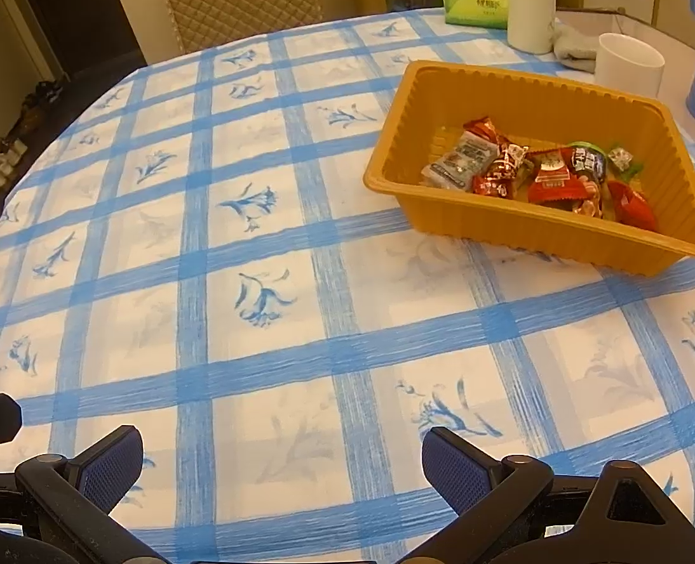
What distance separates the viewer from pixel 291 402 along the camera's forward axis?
30.7 centimetres

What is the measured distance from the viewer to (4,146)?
2078 millimetres

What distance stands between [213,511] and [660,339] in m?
0.340

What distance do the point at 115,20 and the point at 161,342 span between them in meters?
3.132

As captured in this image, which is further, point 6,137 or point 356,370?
point 6,137

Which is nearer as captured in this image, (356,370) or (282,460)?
(282,460)

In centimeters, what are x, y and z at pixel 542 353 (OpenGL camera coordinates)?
(13.7, -4.7, -31.0)

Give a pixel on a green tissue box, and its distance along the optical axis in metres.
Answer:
(474,0), 0.620 metres

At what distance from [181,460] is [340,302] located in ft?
0.531

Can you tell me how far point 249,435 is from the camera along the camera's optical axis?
0.295 metres

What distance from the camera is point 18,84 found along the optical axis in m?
2.285

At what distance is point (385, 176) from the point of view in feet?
1.138

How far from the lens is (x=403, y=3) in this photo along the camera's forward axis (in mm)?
1246

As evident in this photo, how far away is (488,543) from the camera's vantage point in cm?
6.0

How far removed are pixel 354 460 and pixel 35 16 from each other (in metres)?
3.478

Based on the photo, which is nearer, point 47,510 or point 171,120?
point 47,510

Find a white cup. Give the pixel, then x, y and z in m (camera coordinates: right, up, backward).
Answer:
[627,64], at (0.311, 0.239, -0.412)

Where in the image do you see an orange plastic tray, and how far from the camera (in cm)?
(526,225), 33.2 cm

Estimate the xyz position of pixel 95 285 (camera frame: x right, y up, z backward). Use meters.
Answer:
(-0.232, -0.001, -0.397)

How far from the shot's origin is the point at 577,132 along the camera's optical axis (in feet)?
1.424
